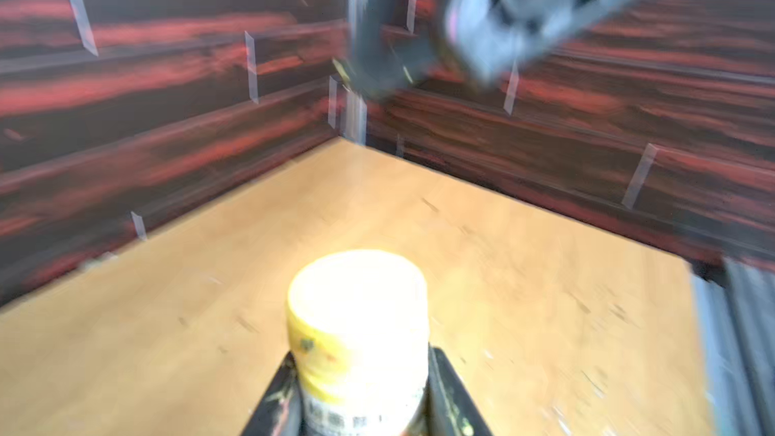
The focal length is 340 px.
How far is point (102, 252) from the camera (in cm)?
48.9
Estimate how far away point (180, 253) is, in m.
0.496
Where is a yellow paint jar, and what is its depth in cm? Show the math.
Pixel: (382, 389)
Endpoints: (296, 360), (427, 353)
Apparent span = sqrt((427 - 296)^2 + (360 - 353)^2) = 131 px
Real span ≈ 2.8 cm
Depth = focal length * real span / apparent span = 340 * 2.8 / 131 = 7.3 cm
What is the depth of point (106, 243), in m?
0.488
